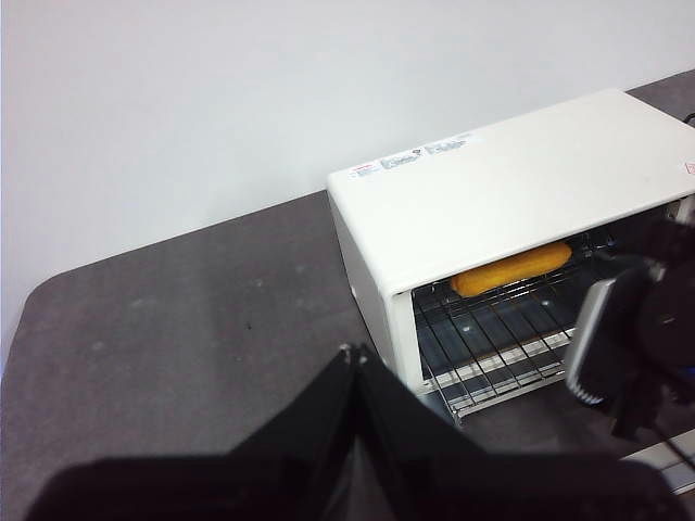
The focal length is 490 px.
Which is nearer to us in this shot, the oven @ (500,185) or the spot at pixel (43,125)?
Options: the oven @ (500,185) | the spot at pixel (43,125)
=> the oven @ (500,185)
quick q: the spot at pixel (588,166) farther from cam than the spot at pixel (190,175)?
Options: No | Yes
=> No
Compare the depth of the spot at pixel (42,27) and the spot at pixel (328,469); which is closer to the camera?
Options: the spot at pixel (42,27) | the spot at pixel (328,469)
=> the spot at pixel (328,469)
